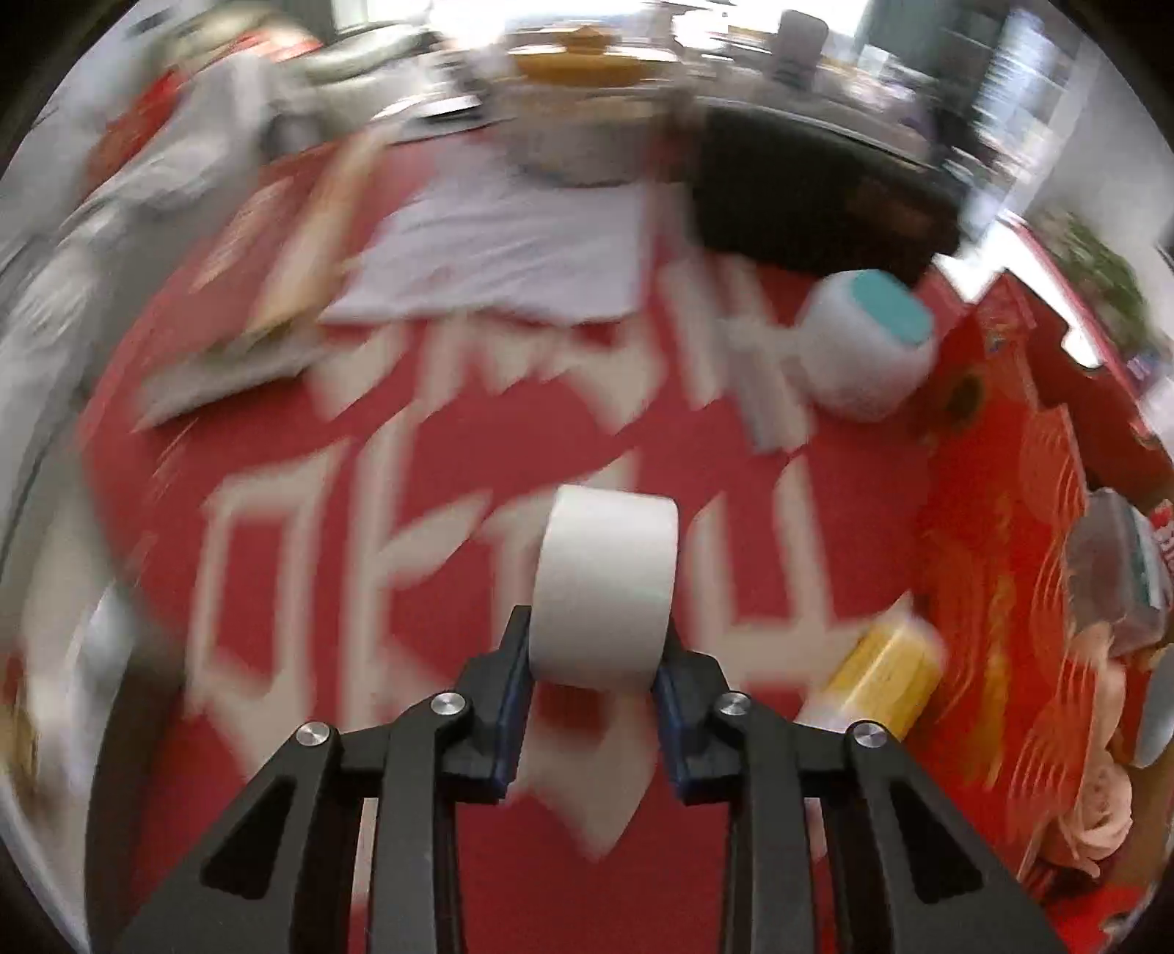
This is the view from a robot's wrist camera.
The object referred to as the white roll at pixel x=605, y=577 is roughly 0.046 m long.
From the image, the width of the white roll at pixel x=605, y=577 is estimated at 0.028 m.
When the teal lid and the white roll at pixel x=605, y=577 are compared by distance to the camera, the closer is the white roll.
